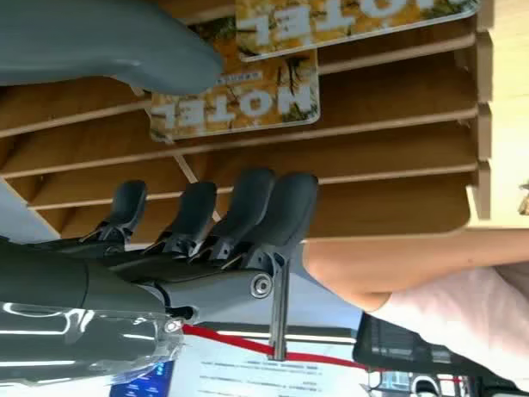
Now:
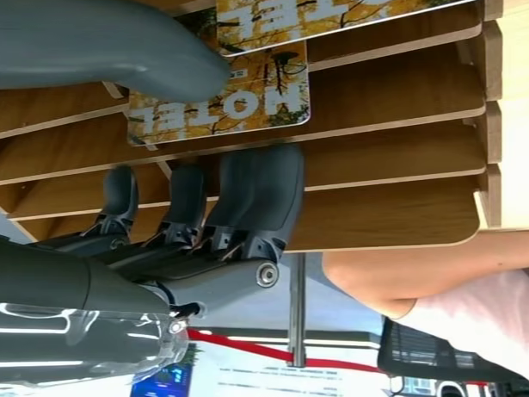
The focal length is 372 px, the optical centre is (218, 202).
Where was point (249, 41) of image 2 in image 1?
[264, 47]
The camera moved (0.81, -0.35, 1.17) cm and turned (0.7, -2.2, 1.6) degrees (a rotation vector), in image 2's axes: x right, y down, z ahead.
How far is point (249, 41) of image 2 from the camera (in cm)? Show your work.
In image 1: (264, 47)
Lens distortion: small
With the camera's turn undone = (264, 47) rotated by (-0.7, 2.2, -1.6) degrees = (274, 50)
Parallax in x = 274 - 249 = 25 px
Pixels from centre = 274 - 218 = 56 px
Depth = (focal length * move right - pixels from centre * move ahead) / parallax = (372 * 0.81 - 56 * 1.17) / 25 = (301.32 - 65.52) / 25 = 235.8 / 25 = 9.4 cm
